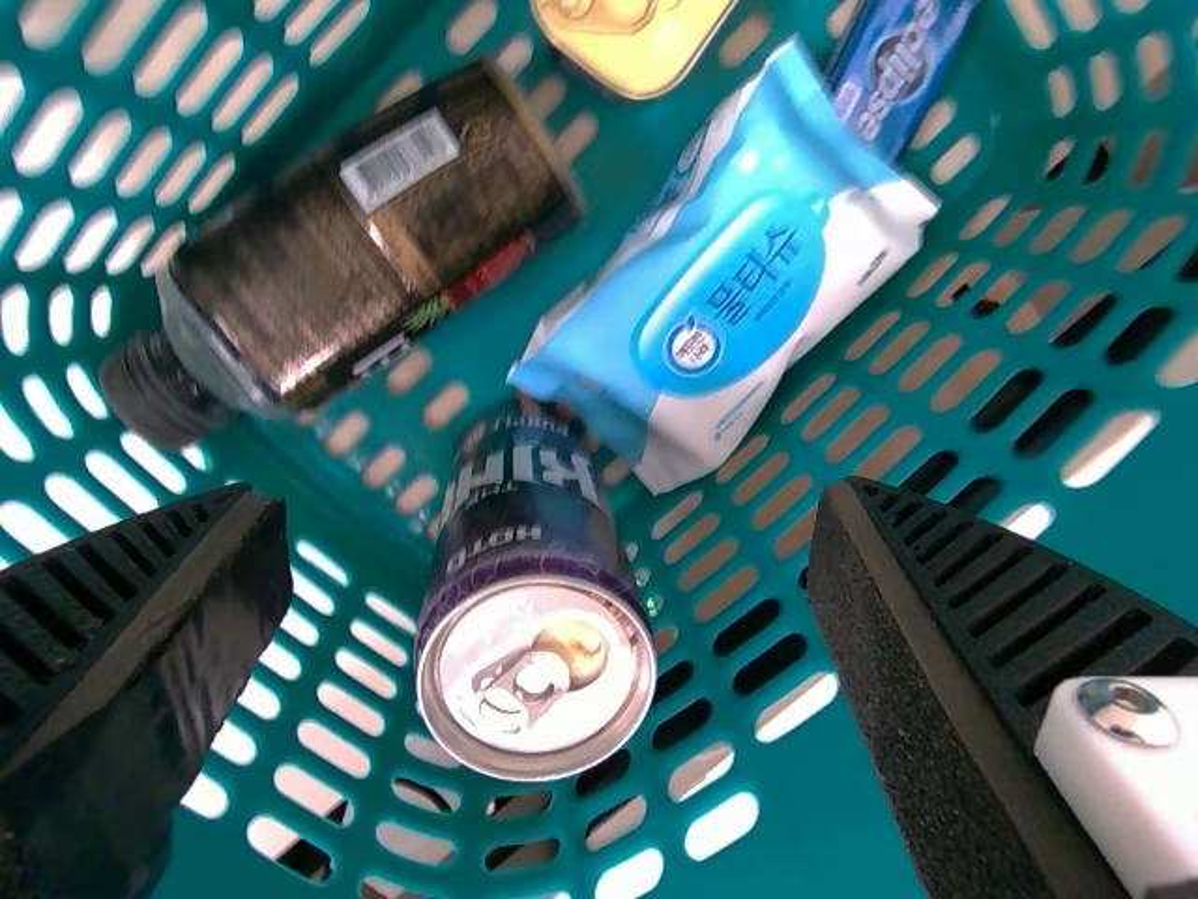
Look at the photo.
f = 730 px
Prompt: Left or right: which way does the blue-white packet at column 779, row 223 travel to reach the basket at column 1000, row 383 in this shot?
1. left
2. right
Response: 2

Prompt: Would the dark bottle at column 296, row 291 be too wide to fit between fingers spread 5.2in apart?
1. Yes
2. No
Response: 2

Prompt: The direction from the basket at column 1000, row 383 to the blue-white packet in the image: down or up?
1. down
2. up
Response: 2

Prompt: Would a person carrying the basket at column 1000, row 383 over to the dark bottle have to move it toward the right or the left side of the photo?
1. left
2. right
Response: 1

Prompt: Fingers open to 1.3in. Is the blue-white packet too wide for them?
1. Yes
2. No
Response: 1

